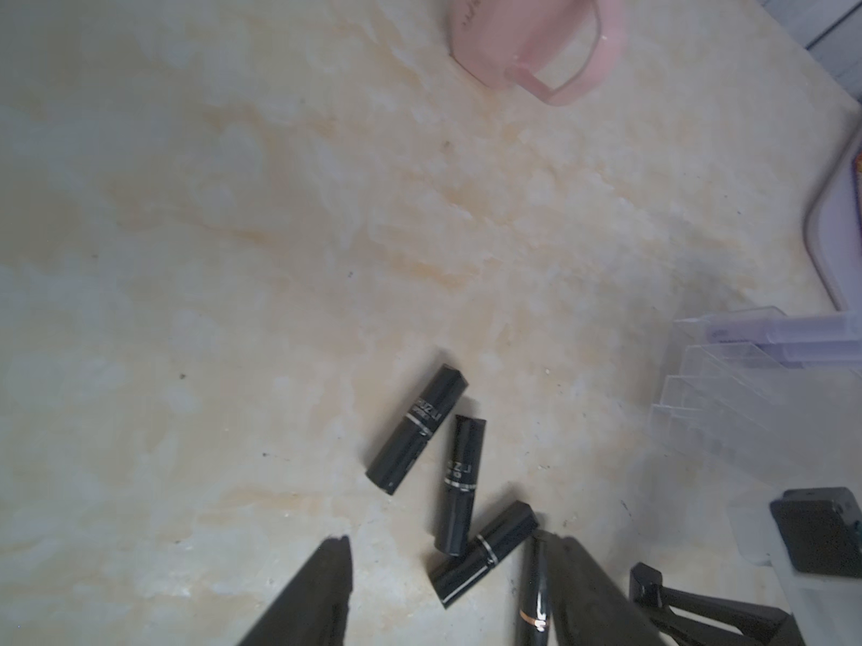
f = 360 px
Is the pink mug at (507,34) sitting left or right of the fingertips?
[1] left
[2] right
[2] right
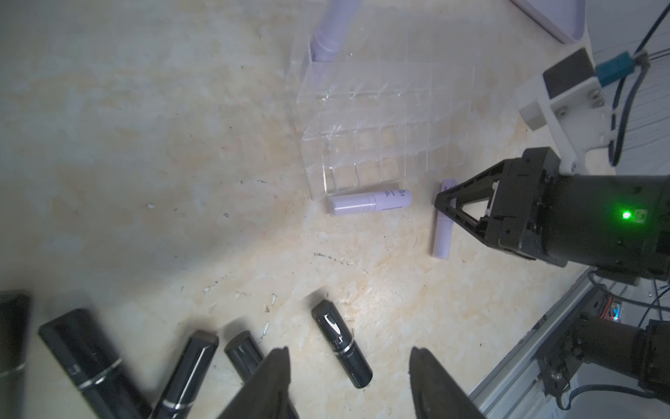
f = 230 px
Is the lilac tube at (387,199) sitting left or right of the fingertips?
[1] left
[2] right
[2] right
